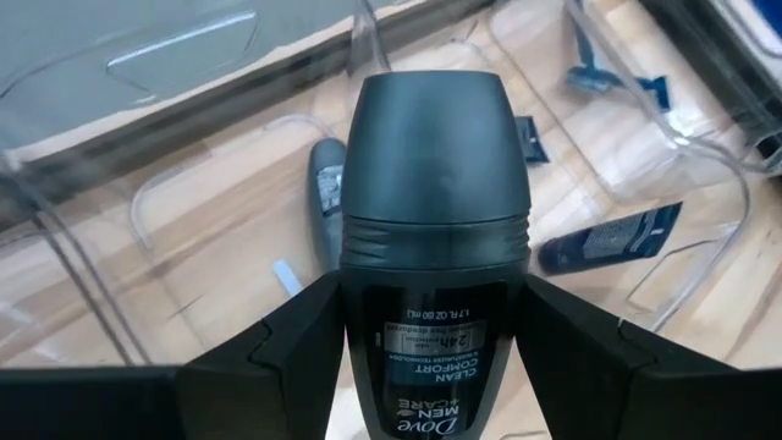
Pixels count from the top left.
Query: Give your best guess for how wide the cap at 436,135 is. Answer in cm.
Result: 4.1
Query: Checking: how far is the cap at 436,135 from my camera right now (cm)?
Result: 8.0
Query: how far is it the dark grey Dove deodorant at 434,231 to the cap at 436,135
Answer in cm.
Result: 2.0
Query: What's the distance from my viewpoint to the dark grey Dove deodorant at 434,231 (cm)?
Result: 8.0
